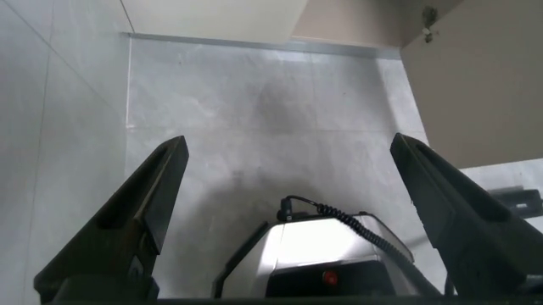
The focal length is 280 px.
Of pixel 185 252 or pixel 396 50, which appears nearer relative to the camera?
pixel 185 252

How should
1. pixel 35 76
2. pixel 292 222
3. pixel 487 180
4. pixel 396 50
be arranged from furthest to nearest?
pixel 487 180
pixel 396 50
pixel 292 222
pixel 35 76

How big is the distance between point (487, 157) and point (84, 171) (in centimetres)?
88.6

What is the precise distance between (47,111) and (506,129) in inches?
34.55

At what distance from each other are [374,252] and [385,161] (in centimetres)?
41.0

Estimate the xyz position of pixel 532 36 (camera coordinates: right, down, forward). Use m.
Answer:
(0.522, -0.237, 0.547)

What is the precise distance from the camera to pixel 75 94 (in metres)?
0.46

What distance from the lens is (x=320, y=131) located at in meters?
0.87

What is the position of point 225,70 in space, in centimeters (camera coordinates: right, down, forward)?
(-13.3, -25.4, 83.2)

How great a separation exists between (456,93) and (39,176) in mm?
885

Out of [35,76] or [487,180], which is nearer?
[35,76]

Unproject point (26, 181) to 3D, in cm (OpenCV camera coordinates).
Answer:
(-30.0, 3.3, 34.0)

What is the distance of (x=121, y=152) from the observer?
693mm

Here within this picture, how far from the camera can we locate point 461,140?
72.4 cm

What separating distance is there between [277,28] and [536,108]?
0.60m

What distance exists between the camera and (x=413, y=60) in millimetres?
817

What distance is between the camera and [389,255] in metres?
0.58

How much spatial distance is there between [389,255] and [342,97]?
52.6cm

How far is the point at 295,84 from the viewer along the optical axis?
885mm

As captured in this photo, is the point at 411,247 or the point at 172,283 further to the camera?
the point at 411,247

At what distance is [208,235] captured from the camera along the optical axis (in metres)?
0.74

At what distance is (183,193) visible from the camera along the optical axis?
740 millimetres

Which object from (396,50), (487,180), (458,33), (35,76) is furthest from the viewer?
(487,180)
